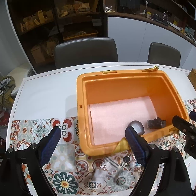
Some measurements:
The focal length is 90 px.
From the lens, pixel (x=83, y=76) is about 23.5 cm away.
Given pixel (x=106, y=106) and the desk at (x=45, y=93), the farther one from the lens is the desk at (x=45, y=93).
In camera coordinates, pixel (x=45, y=116) has a depth of 32.8 cm.
